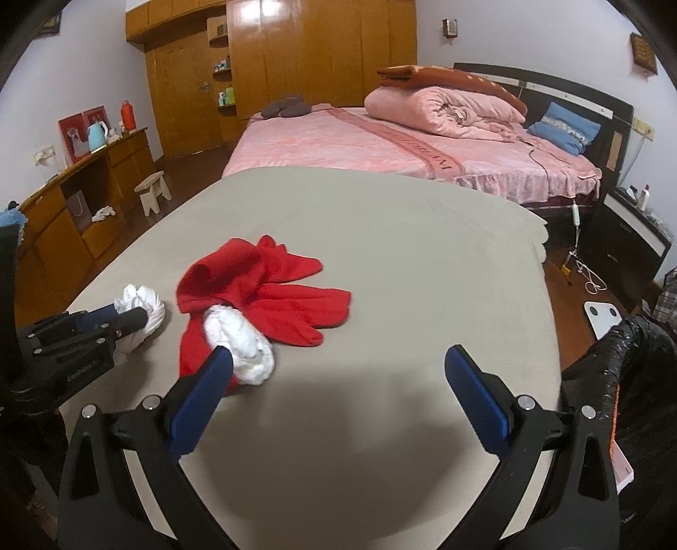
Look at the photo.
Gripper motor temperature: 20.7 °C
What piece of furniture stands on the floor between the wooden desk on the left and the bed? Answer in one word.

Stool

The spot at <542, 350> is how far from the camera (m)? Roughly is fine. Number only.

0.16

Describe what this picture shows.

A robot gripper is over a pale table with red and white cloth items on it, in a bedroom with a pink-covered bed, wooden cupboards and a desk.

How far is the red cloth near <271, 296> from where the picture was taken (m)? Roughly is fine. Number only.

0.20

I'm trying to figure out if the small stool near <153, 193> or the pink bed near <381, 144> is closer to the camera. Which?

pink bed

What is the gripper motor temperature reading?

20.7 °C

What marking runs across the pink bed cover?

A darker band with lettering

